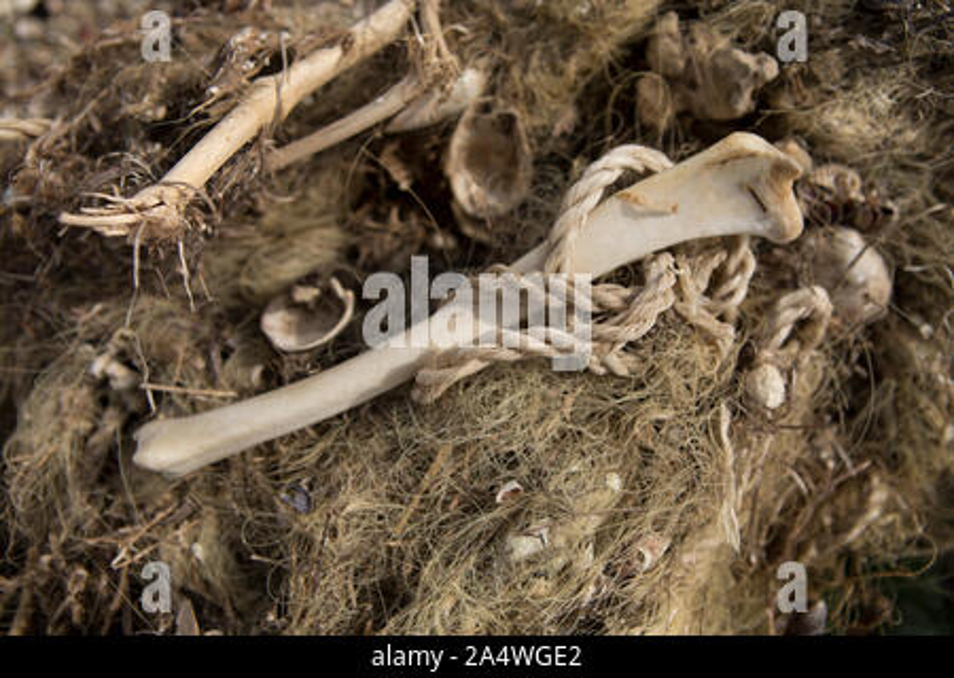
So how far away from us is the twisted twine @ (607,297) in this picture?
29.5cm
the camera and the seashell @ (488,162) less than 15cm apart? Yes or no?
no
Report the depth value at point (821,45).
31.8cm
